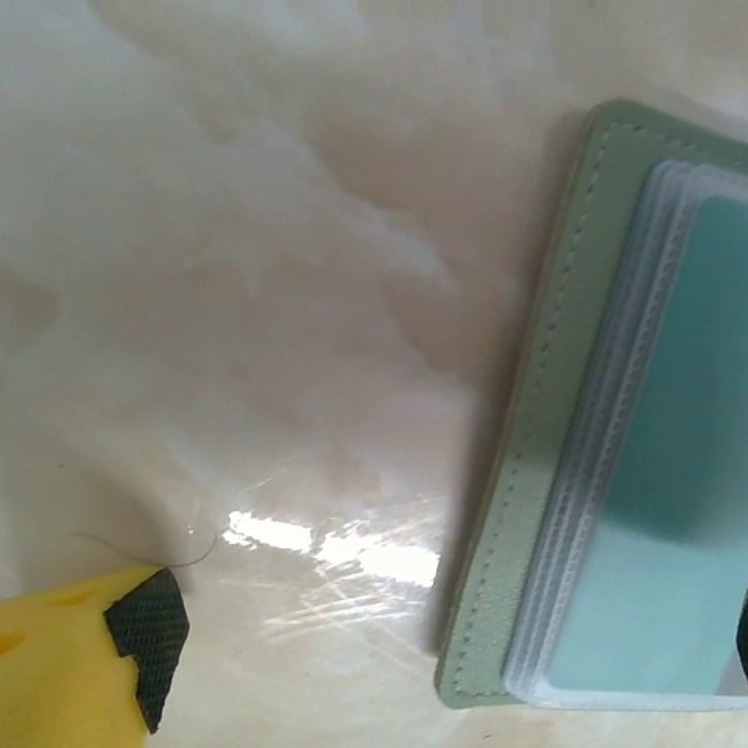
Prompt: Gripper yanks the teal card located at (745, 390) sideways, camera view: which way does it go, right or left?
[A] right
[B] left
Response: B

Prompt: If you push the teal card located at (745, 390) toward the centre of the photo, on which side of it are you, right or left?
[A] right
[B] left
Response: A

